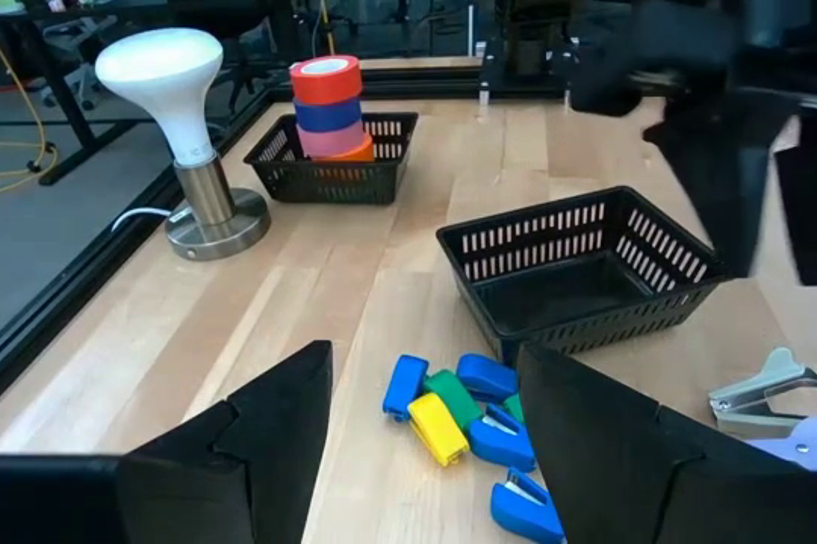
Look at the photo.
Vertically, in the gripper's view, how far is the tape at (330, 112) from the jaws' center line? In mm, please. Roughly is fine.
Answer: up 45
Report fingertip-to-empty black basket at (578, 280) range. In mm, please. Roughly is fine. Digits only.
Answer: 308
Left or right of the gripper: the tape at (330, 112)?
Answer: left
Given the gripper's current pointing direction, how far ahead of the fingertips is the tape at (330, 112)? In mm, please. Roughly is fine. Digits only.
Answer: 372
